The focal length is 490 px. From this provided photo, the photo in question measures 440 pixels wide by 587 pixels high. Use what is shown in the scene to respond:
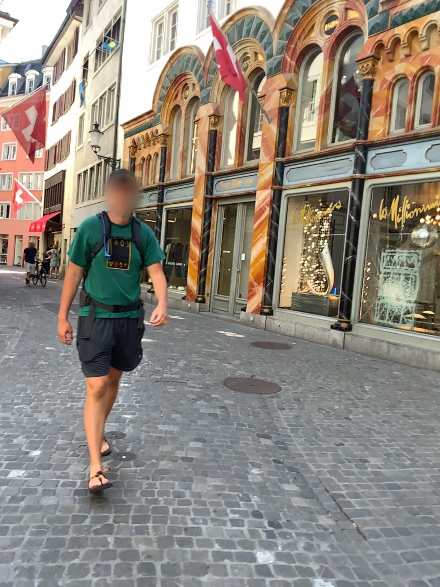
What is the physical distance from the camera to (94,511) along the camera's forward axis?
8.43ft

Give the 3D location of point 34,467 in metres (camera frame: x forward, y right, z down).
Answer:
(3.05, -1.16, 1.10)

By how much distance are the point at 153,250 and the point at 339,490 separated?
1.96m

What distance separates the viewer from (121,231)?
307 centimetres

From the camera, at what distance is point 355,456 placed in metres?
3.75

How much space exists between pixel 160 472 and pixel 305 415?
1.98 meters

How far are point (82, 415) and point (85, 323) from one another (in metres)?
1.02

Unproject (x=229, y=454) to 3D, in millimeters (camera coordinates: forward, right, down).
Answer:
(3559, 60, 1182)

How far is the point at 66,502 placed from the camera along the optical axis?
2646 millimetres

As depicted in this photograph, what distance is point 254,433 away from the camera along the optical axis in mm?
4066

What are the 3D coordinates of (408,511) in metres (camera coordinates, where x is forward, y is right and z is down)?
(2.94, 1.12, 1.32)

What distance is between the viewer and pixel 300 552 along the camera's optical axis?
2412 mm

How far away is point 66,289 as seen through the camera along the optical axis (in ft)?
10.2

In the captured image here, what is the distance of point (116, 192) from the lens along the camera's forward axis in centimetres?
290

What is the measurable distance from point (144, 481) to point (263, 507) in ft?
2.38

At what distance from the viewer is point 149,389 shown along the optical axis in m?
4.98

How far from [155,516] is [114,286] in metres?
1.35
